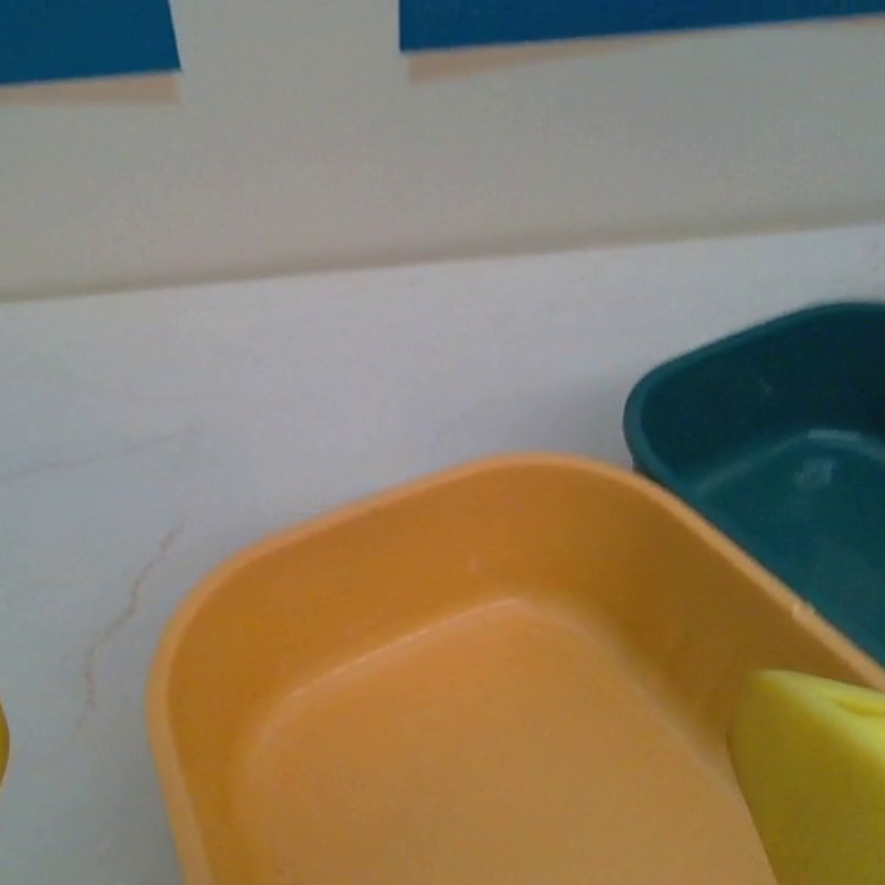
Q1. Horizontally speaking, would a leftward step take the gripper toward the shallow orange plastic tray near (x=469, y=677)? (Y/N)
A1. N.

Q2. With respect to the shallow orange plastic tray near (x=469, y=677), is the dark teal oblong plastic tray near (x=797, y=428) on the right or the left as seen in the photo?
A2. Right.

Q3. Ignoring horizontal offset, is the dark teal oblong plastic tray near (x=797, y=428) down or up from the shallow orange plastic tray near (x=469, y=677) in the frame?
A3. Up.

